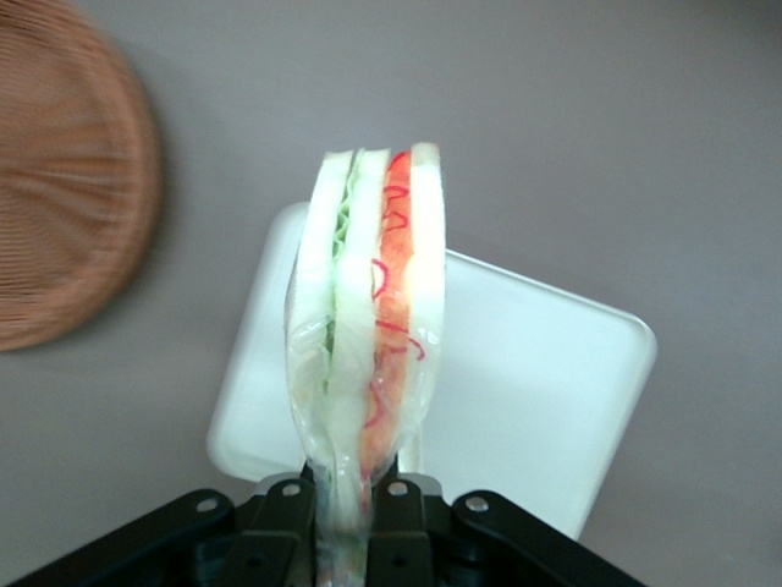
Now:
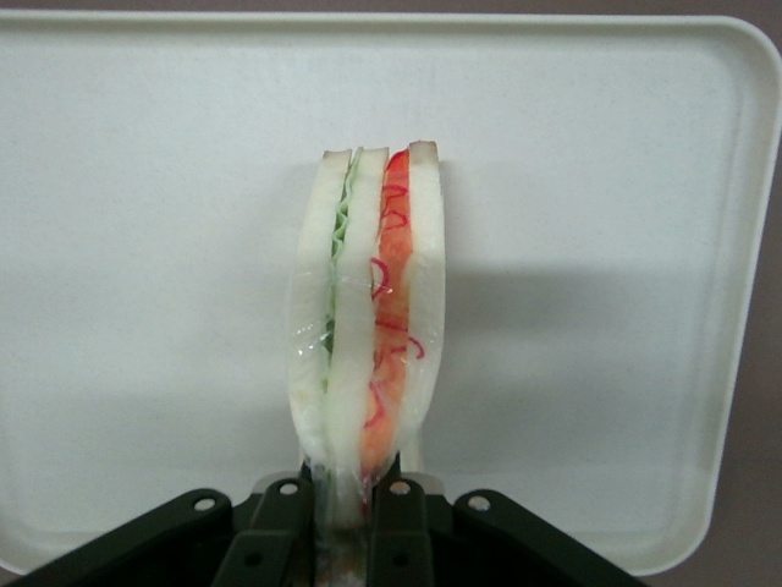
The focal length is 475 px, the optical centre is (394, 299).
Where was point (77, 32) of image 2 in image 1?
hidden
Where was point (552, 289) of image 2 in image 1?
[541, 404]
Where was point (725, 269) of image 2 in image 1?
[615, 418]
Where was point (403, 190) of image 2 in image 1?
moved
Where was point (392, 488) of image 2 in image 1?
on the gripper
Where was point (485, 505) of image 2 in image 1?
on the gripper
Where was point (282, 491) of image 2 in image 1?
on the gripper
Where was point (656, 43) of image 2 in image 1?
[613, 315]
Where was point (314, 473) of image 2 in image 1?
on the gripper
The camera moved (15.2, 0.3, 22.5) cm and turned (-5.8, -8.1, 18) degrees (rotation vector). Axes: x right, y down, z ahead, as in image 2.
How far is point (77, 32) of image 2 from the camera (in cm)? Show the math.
In image 1: hidden, so can't triangulate
Depth ~ 19.8 cm
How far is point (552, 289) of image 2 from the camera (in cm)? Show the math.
In image 1: (541, 404)
Lens distortion: small
With the camera's turn undone = (541, 404) rotated by (5.8, 8.1, -18) degrees = (635, 297)
Disparity in x = 635 - 552 = 83 px
Pixels from centre = 635 - 394 = 241 px
Depth = (focal length * move right - pixels from centre * move ahead) / disparity = (475 * 15.2 - 241 * 22.5) / 83 = (7220 - 5422.5) / 83 = 1797.5 / 83 = 21.7 cm
